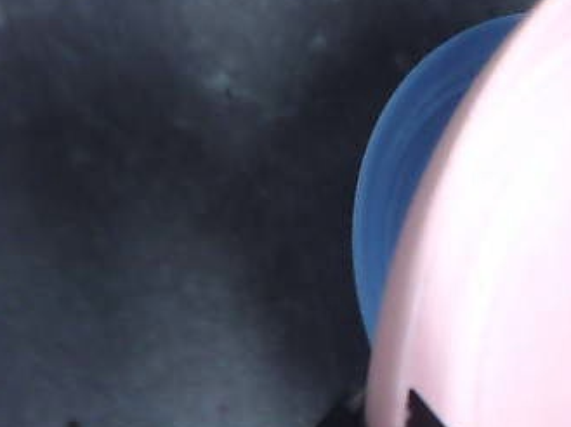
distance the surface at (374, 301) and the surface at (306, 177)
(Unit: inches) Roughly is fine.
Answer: 2 in.
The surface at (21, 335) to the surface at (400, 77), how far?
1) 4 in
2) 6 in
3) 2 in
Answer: 2
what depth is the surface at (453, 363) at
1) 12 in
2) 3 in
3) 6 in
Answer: 3
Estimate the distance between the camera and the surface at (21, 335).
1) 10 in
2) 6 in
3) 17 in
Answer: 1
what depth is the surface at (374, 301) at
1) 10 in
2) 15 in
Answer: 1
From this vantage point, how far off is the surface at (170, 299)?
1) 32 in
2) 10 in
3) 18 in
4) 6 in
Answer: 2
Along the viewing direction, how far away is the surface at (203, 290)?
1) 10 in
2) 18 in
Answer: 1
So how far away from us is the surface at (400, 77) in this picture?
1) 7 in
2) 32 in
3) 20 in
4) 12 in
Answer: 4
